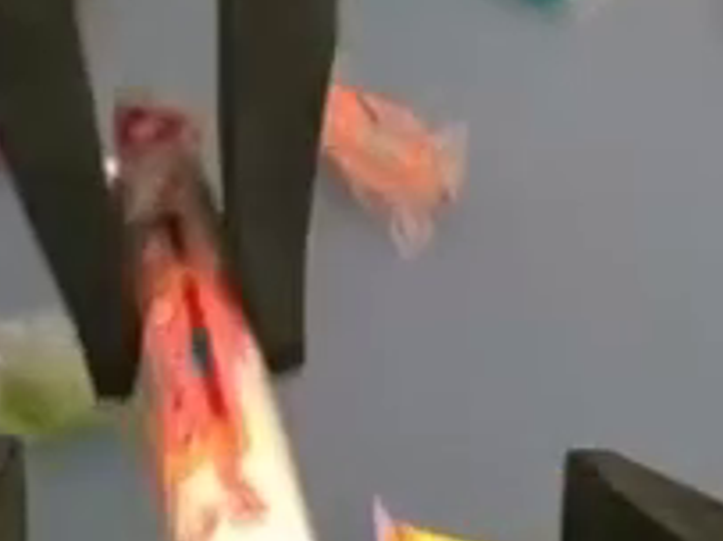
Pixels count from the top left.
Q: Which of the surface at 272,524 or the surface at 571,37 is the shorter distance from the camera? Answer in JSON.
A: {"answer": "surface at 272,524"}
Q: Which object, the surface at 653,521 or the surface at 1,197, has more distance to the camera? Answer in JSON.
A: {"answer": "surface at 1,197"}
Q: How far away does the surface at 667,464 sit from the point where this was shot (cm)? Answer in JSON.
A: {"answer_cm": 27.5}
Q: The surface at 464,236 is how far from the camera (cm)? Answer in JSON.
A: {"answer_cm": 30.8}
